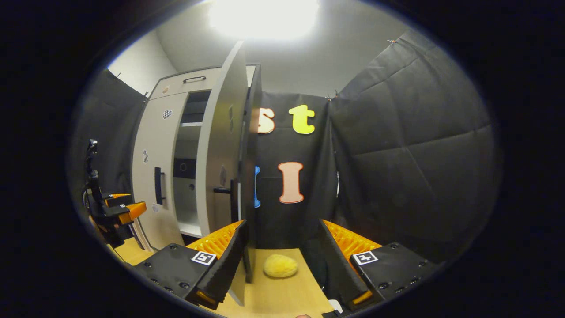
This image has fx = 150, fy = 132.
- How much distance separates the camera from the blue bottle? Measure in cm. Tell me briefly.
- I don't see any blue bottle in this image.
